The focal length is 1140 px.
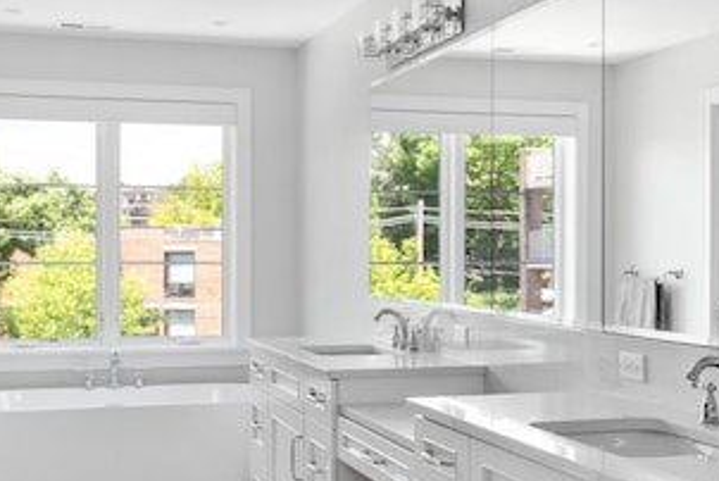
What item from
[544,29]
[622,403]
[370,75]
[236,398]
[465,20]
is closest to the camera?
[622,403]

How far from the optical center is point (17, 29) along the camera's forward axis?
6.01 metres

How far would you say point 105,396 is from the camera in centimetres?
613

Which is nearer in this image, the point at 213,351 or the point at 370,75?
the point at 370,75

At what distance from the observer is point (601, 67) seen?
10.4ft

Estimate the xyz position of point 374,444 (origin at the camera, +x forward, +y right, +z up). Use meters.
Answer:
(3.42, 0.05, -0.61)

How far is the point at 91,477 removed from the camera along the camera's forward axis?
531 cm

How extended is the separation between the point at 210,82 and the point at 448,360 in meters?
2.91

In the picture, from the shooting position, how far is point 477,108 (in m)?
4.00

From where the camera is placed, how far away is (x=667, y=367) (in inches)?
113

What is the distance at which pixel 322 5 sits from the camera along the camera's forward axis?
5.39m

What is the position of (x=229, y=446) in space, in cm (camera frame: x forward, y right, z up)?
(550, -63, -100)

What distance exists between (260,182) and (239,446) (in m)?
1.65

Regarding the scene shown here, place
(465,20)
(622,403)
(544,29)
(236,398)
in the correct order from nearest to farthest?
(622,403) → (544,29) → (465,20) → (236,398)

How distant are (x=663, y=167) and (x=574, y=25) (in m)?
0.61

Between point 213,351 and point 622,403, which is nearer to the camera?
point 622,403

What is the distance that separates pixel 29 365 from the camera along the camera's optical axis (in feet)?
20.1

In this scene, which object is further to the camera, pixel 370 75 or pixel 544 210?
pixel 370 75

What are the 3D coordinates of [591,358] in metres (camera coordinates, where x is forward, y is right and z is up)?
(3.27, 0.66, -0.34)

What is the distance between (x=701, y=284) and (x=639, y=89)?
573mm

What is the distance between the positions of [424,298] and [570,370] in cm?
122

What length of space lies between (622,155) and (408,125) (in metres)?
1.62

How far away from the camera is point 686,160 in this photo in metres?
2.81
